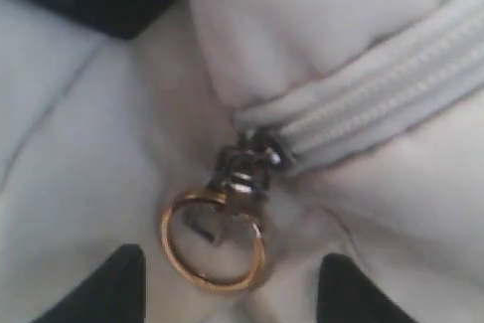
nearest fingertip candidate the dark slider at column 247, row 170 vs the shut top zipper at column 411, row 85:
dark slider
